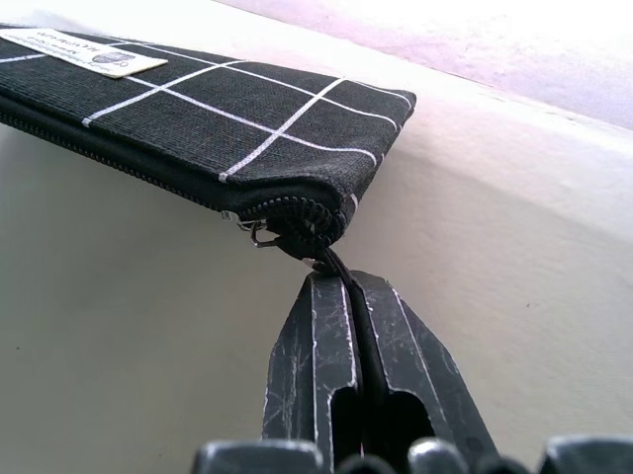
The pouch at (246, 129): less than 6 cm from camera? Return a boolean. False
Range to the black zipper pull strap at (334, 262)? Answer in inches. The black zipper pull strap at (334, 262) sits about 4 in away.
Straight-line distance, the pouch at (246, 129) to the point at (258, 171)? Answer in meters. It's about 0.03 m.
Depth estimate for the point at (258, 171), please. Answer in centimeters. Maybe 9 cm.
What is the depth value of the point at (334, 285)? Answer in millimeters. Estimated at 85 mm.
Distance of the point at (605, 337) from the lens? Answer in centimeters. It's 14 cm away.
